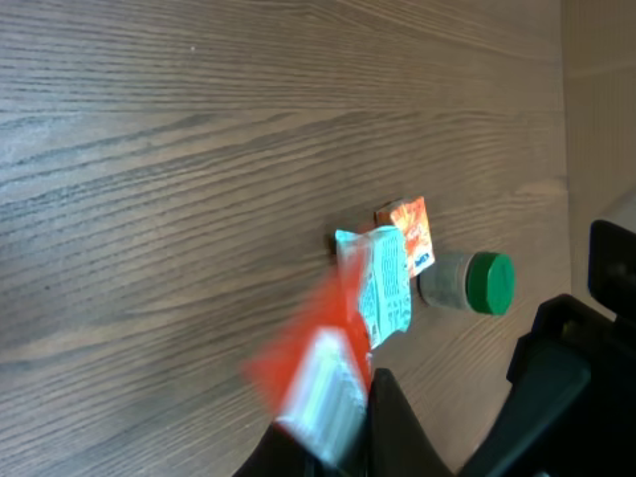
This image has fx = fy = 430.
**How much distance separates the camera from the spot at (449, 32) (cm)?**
approximately 52 centimetres

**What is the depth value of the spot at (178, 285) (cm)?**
approximately 29 centimetres

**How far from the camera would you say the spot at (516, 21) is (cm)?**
approximately 65 centimetres

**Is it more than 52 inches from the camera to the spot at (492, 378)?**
no

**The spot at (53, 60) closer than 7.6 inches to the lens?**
no

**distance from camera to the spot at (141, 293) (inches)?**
approximately 11 inches

